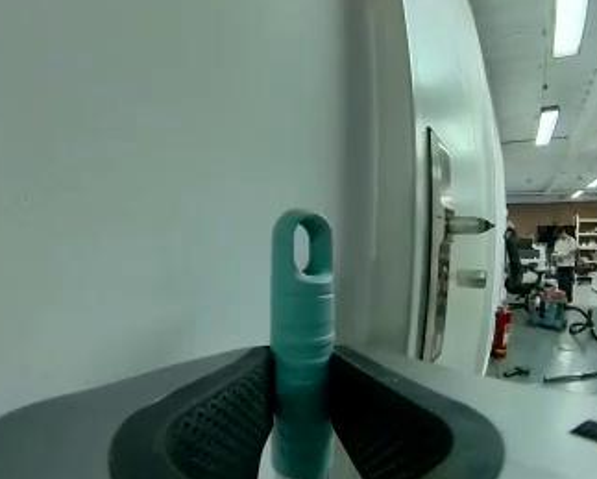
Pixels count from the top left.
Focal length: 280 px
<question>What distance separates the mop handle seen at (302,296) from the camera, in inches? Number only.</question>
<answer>3.7</answer>
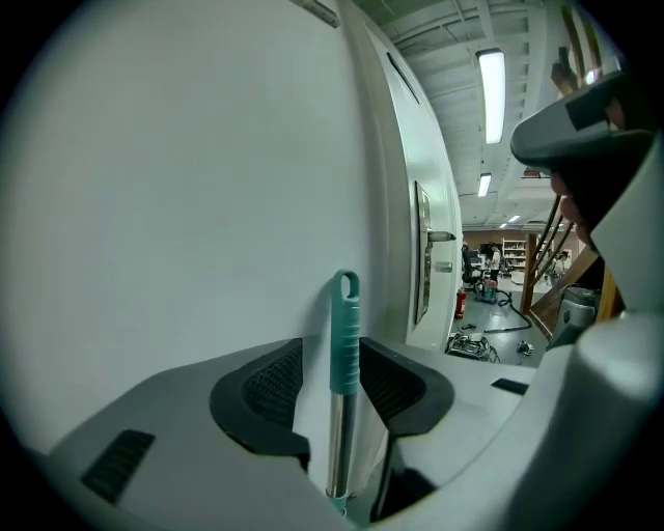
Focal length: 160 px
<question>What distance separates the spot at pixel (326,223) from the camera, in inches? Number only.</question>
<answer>5.0</answer>
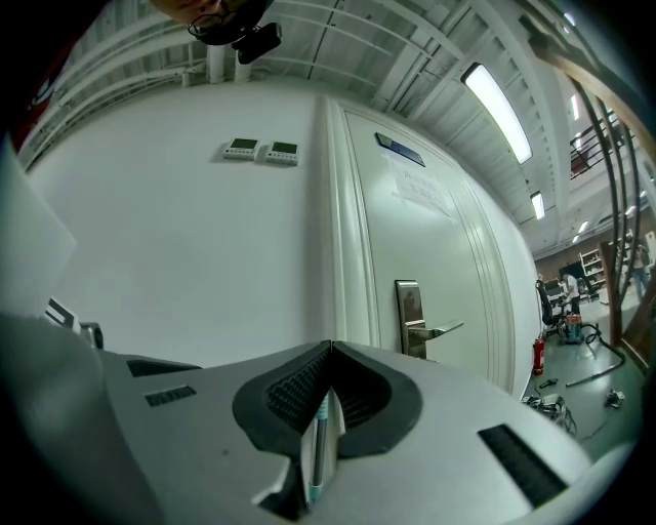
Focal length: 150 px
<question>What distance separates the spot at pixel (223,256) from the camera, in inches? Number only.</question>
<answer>9.7</answer>
